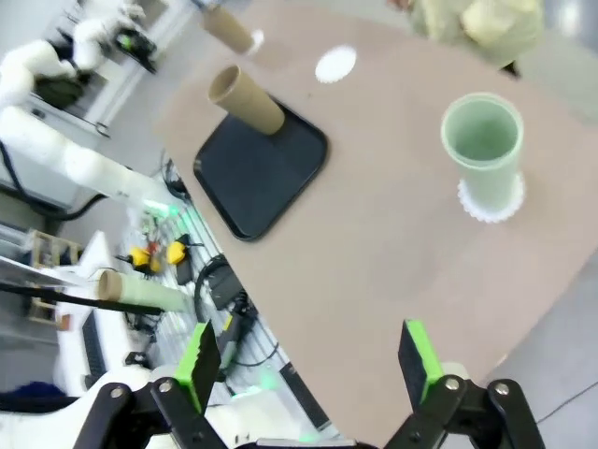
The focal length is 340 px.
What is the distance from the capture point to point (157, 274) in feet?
3.392

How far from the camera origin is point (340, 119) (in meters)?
0.609

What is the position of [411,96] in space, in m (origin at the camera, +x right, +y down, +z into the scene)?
(0.195, -0.242, 0.536)

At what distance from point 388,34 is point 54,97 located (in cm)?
403.4

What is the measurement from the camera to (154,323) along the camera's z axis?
0.948m

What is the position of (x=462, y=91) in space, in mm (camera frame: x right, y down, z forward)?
(271, -241, 486)

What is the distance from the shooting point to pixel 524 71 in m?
1.220

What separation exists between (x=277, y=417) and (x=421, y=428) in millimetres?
645

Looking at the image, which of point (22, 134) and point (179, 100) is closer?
point (22, 134)

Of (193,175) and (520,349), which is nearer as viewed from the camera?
(193,175)

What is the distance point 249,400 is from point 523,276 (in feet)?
1.804

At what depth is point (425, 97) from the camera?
52.2 centimetres

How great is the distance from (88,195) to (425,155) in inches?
167.07

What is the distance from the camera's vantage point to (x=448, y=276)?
43.4cm

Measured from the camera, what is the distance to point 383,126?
0.552 meters

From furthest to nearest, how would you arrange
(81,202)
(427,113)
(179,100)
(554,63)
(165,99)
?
(81,202)
(165,99)
(554,63)
(179,100)
(427,113)

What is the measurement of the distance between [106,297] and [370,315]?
62.7 centimetres

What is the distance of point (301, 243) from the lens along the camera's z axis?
0.582 meters

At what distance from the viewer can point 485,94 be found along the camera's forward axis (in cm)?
46.1

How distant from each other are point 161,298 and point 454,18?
1.038 metres

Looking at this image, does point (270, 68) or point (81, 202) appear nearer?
point (270, 68)

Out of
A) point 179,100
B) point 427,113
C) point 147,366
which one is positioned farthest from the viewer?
point 179,100

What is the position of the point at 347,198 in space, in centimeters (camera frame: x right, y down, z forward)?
(7.8, -6.1, 55.6)
